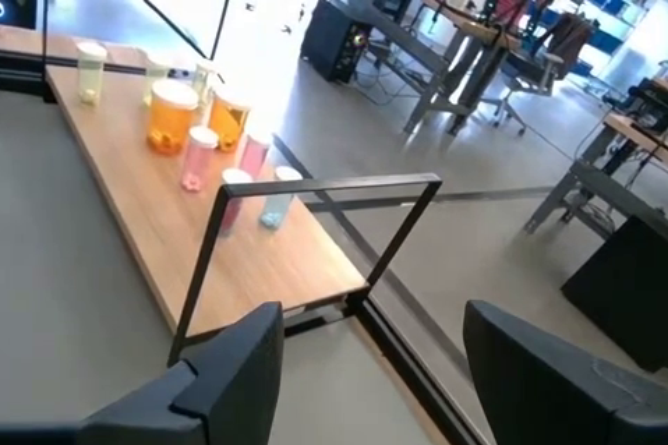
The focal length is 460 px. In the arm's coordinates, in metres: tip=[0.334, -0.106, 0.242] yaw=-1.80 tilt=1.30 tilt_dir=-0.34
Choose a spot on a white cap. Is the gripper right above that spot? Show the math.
White cap: at (172, 91)
Spot straight below the gripper: below the picture
Gap right in the picture: about -0.144 m
Gap up in the picture: about 0.376 m
Picture right, in the arm's axes = (cos(yaw), sin(yaw)) = (cos(-1.80), sin(-1.80)) = (-0.227, -0.974)
Picture up, in the arm's axes = (-sin(yaw), cos(yaw)) = (0.974, -0.227)
Move = gap right * picture right + gap up * picture up = -0.144 * (-0.227, -0.974) + 0.376 * (0.974, -0.227) = (0.399, 0.055) m
Target = tip + move = (0.334, -0.106) + (0.399, 0.055) = (0.733, -0.051) m
Distance to move = sqrt(0.399^2 + 0.055^2) = 0.403 m
Lined up (within 0.02 m)? 0.403 >= 0.02, so no
